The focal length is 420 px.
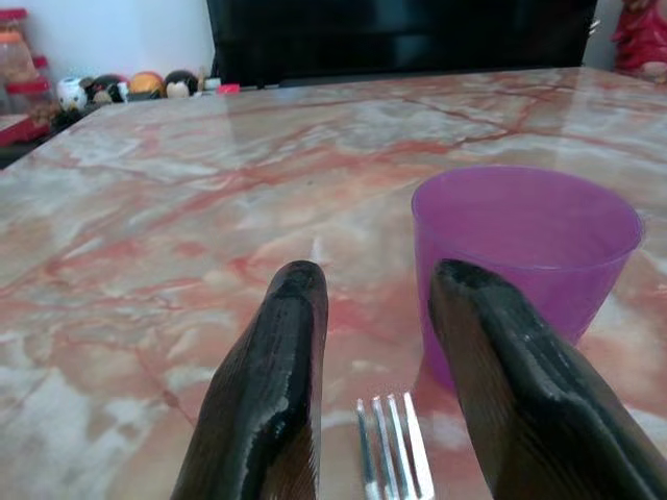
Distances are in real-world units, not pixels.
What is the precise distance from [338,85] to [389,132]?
11.34 inches

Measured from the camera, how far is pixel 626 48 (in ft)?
4.00

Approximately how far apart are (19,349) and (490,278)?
0.25 metres

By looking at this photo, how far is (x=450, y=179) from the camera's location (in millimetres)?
172

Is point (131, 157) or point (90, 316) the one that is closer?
point (90, 316)

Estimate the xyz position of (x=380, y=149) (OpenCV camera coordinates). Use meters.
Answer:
(0.049, -0.104, 0.445)

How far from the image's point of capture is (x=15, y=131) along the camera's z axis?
65.4 cm

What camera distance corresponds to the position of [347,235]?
30.0 centimetres

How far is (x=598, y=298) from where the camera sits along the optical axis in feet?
0.45

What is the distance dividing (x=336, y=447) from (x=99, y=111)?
0.72 metres

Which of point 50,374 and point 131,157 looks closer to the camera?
point 50,374

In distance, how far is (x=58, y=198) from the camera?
1.295 feet

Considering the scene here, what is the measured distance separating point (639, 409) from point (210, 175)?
1.225ft

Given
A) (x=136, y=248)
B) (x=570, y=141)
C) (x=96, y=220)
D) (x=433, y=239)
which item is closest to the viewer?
(x=433, y=239)

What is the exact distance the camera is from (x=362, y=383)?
0.19 metres

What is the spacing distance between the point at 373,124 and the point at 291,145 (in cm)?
11.3

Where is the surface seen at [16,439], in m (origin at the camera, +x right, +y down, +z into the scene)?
(-0.136, 0.081, 0.179)

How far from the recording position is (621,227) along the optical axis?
0.15m

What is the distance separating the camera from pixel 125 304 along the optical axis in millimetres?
252

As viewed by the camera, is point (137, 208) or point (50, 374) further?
point (137, 208)

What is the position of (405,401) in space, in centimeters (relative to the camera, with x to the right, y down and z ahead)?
(3.1, 6.6, 18.2)

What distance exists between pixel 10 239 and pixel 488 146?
44.0 cm

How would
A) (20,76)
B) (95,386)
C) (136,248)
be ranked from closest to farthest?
(95,386), (136,248), (20,76)
